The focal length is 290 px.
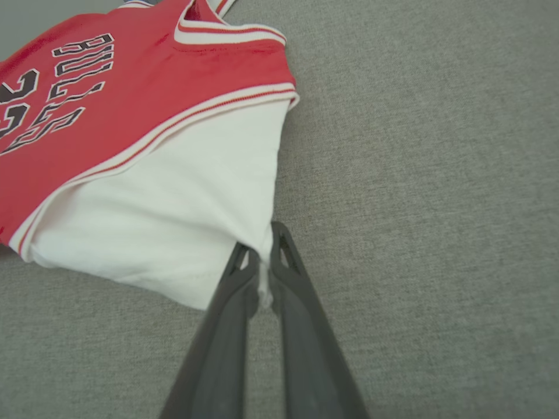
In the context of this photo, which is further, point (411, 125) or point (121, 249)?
point (411, 125)

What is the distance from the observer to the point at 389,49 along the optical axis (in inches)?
7.20

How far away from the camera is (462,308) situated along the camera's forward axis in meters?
0.122

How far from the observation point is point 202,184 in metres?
0.123

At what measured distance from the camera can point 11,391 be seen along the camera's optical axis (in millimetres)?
131

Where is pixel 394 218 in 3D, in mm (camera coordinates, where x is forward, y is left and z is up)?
(138, -53, -4)

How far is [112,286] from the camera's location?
0.143m

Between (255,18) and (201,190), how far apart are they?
17.5 centimetres

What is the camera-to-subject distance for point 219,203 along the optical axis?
0.380ft

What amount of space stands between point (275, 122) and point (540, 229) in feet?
0.410

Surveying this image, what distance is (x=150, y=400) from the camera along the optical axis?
12.2 centimetres

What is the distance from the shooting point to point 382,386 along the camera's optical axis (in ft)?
0.379

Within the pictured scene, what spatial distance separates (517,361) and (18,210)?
245 millimetres

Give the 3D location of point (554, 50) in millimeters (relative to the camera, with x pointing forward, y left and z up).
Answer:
(167, -156, 90)

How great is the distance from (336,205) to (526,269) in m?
0.081

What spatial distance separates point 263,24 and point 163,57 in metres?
0.081

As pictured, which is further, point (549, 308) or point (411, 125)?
point (411, 125)

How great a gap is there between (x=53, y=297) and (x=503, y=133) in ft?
0.823

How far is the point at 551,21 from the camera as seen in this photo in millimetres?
178

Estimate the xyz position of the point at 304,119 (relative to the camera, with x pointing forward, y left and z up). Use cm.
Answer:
(16.8, -1.4, 5.2)
